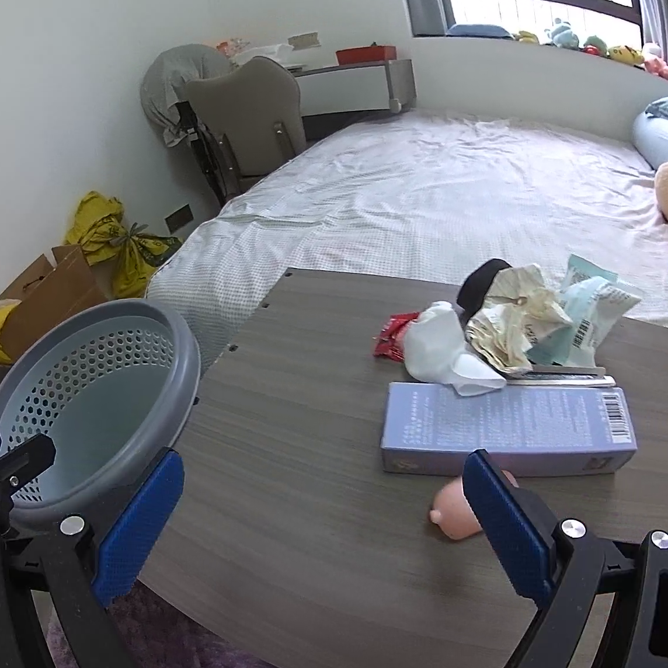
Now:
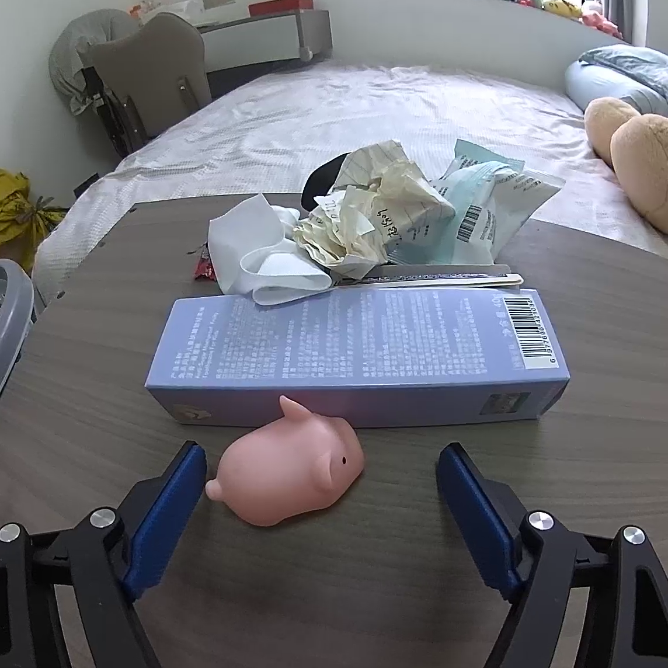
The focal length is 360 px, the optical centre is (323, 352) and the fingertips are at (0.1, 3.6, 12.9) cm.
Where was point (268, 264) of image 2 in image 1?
[462, 365]
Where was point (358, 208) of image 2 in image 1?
[518, 326]
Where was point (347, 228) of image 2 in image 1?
[513, 343]
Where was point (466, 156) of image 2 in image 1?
[577, 268]
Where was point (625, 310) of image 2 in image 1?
out of view
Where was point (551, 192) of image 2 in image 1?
[636, 302]
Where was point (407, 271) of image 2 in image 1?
[543, 371]
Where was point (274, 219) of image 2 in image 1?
[458, 325]
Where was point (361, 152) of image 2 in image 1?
[511, 271]
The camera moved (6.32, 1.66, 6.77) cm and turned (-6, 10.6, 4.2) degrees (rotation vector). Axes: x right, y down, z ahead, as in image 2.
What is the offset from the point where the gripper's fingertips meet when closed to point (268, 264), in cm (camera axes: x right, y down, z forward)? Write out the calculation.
In image 1: (462, 365)
Lens distortion: too large to triangulate
Depth by eye ≈ 13.5 cm
Right of the camera = (x - centre x) × depth / focal length = (268 - 323) × 13.5 / 360 = -2.1 cm
Down from the camera = (y - centre y) × depth / focal length = (264 - 352) × 13.5 / 360 = -3.3 cm
From the fingertips = (right, down, depth) - fingertips = (-2.1, -3.3, 13.5) - (0.1, 3.6, 12.9) = (-2.2, -6.9, 0.6) cm
Between the fingers? no
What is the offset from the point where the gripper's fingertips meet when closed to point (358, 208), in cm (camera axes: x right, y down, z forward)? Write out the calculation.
In image 1: (518, 326)
Lens distortion: too large to triangulate
Depth by eye ≈ 14.3 cm
Right of the camera ≈ 1.5 cm
Down from the camera ≈ -6.1 cm
From the fingertips = (right, down, depth) - fingertips = (1.5, -6.1, 14.3) - (0.1, 3.6, 12.9) = (1.4, -9.7, 1.4) cm
Between the fingers? no
